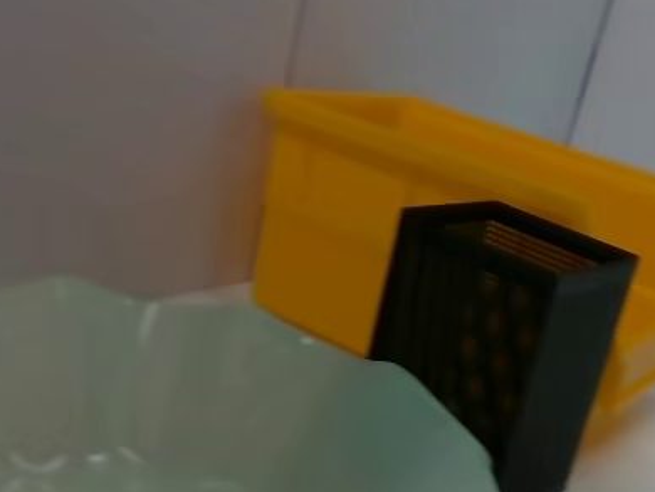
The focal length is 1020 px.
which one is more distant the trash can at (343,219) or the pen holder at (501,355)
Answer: the trash can
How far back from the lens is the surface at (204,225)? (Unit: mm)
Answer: 556 millimeters
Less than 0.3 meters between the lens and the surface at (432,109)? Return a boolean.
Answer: false
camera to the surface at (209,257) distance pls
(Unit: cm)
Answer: 56.9 centimeters
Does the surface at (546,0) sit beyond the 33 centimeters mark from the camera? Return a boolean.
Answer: true
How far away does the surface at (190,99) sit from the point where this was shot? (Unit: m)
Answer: 0.516 meters
